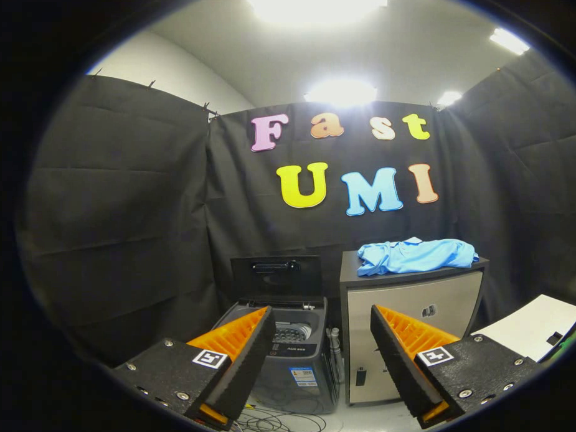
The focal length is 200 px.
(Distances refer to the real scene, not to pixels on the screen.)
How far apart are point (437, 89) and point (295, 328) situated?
258.3 centimetres

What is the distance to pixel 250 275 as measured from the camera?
0.781 m

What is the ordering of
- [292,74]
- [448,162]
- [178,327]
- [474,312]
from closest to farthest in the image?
[474,312] < [178,327] < [448,162] < [292,74]

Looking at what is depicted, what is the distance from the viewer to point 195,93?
4.137ft

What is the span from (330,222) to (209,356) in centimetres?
116.8

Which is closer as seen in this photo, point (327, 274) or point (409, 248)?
point (409, 248)

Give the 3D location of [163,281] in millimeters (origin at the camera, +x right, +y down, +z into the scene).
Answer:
(-649, 358, 839)

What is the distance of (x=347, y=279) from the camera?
1.359 feet

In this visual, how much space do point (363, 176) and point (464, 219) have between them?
762 millimetres

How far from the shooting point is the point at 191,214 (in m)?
1.108

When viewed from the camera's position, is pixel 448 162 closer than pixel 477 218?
No

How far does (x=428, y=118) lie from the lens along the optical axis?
1.127 m

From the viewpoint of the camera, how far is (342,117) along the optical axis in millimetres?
1243

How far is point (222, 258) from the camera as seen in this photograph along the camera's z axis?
117.8 cm

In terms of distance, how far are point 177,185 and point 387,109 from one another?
1529 millimetres

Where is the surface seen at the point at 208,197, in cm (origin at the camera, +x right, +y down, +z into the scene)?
(-50.0, -13.8, 121.1)

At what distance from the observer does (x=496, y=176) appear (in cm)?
68.1
